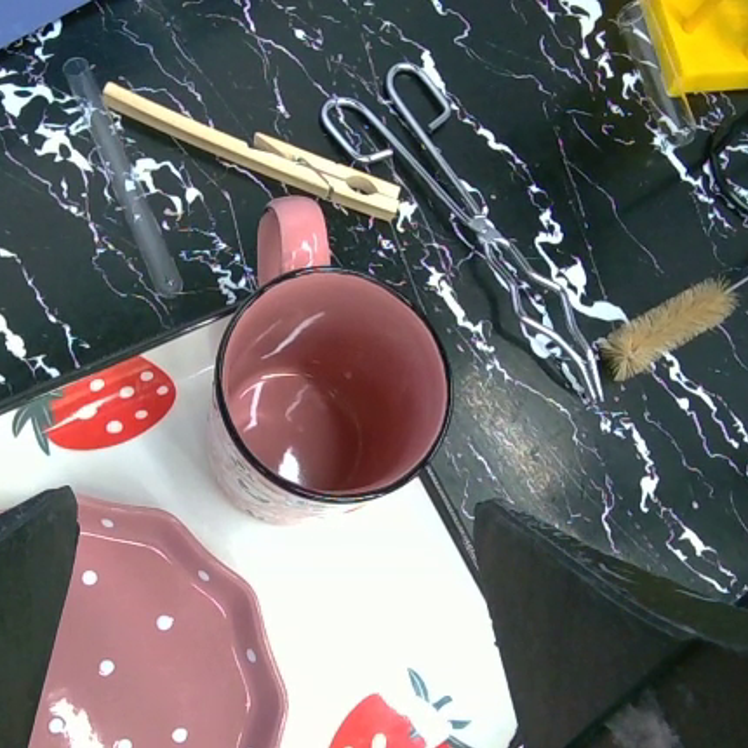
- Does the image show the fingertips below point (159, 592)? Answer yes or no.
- No
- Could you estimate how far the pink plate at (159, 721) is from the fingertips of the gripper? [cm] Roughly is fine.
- 20 centimetres
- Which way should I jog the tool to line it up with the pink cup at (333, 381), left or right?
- Right
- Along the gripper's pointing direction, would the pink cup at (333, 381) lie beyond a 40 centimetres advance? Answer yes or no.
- No
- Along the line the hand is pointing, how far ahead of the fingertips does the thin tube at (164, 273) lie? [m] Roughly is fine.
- 0.21 metres
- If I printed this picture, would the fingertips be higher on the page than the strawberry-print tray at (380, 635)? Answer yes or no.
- Yes
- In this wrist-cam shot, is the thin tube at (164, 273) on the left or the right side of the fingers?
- Left
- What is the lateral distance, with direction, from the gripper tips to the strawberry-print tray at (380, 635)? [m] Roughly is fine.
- Right 0.05 metres
